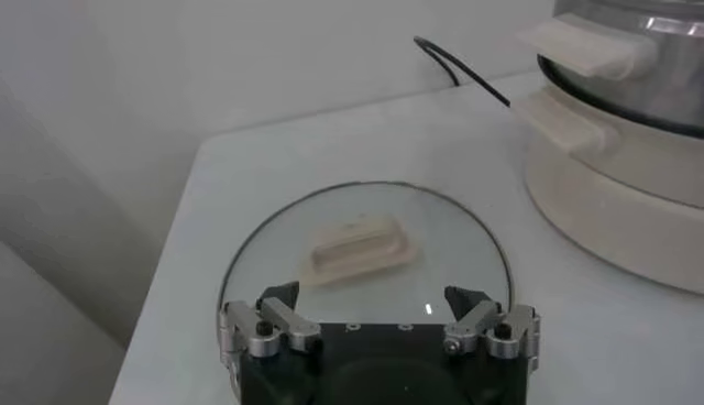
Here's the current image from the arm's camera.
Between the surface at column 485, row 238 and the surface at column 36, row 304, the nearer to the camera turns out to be the surface at column 485, row 238.
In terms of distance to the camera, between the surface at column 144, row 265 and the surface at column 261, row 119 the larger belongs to the surface at column 144, row 265.
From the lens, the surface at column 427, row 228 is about 15 inches away.
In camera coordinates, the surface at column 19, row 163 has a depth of 23 inches.
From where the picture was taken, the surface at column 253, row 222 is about 17 inches away.
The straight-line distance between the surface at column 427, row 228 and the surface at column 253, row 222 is 8 inches.
